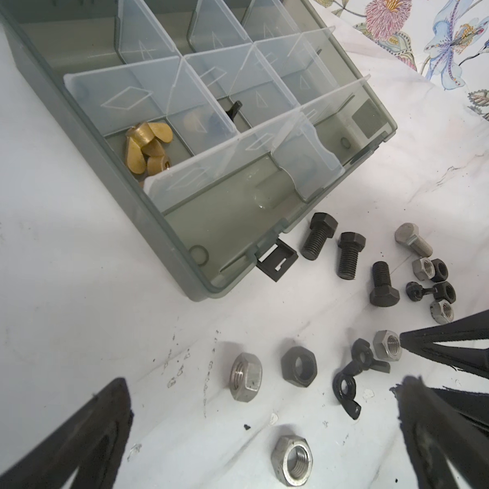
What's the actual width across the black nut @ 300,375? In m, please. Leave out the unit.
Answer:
0.027
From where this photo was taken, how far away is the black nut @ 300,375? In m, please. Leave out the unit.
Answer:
0.200
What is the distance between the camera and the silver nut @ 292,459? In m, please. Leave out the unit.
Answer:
0.180
